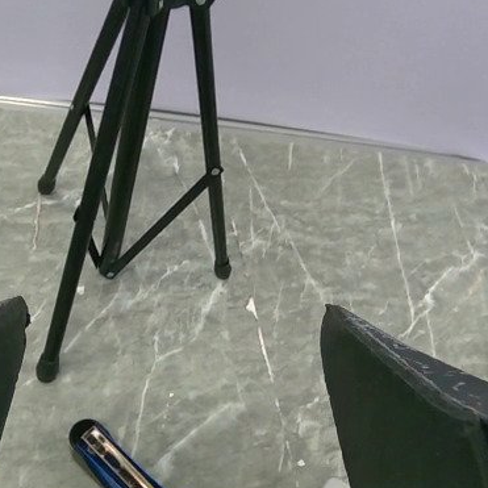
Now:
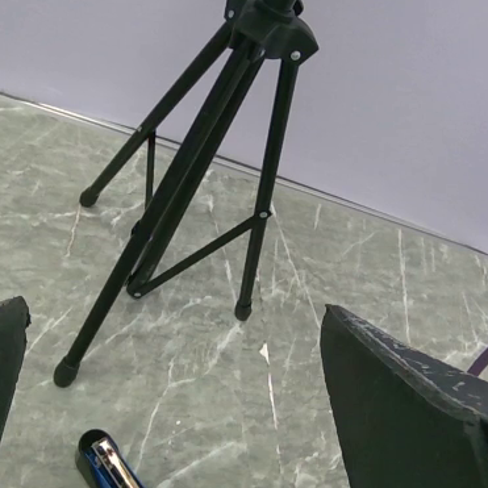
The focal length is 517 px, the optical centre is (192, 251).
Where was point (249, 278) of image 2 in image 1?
[219, 236]
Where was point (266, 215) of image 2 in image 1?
[218, 170]
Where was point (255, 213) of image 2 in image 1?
[207, 171]
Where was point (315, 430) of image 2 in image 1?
[313, 376]
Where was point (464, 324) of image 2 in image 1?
[458, 237]
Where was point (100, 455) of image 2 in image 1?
[92, 445]
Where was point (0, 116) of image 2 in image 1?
out of view
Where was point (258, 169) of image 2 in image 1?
[222, 118]
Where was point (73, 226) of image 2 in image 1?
[35, 218]
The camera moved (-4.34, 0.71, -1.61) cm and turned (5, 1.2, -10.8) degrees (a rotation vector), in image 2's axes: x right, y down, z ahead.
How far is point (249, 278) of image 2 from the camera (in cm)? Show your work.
Match in image 1: (219, 236)
Lens distortion: small
With the camera's turn undone = (219, 236) rotated by (-5, -1.2, 10.8) degrees = (206, 285)
Disparity in x = 206 − 249 = -43 px
Pixels from centre = 206 − 192 = 14 px
Depth = (focal length × move right − pixels from centre × move ahead) / disparity = (517 × (-4.34) − 14 × (-1.61)) / (-43) = (-2243.78 − (-22.54)) / (-43) = -2221.24 / (-43) = 51.7 cm
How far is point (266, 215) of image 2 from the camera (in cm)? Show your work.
Match in image 1: (218, 170)
Lens distortion: small
With the camera's turn undone = (218, 170) rotated by (-5, -1.2, 10.8) degrees = (217, 221)
Disparity in x = 217 − 266 = -49 px
Pixels from centre = 217 − 192 = 25 px
Depth = (focal length × move right − pixels from centre × move ahead) / disparity = (517 × (-4.34) − 25 × (-1.61)) / (-49) = (-2243.78 − (-40.25)) / (-49) = -2203.53 / (-49) = 45.0 cm
